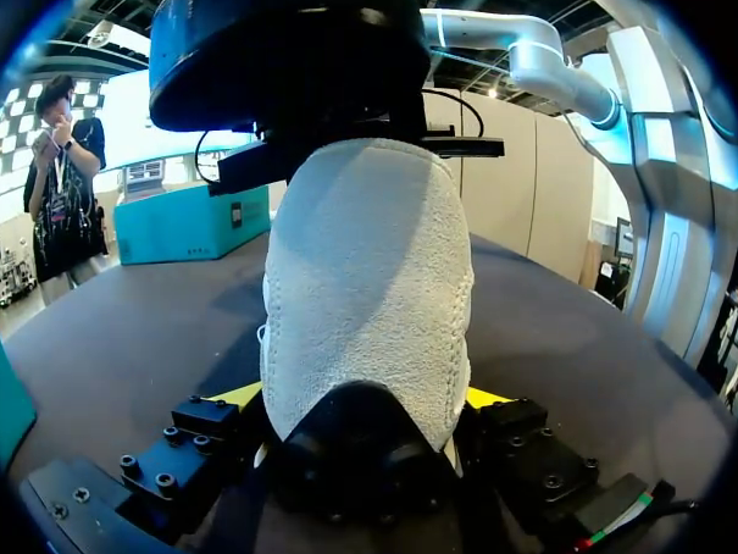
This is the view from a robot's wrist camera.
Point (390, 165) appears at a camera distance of 8.0 centimeters.
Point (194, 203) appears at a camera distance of 37.5 centimeters.
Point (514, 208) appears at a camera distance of 212.4 centimeters.
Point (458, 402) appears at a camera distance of 7.9 centimeters.
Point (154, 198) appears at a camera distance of 35.5 centimeters.
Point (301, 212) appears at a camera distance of 8.0 centimeters.
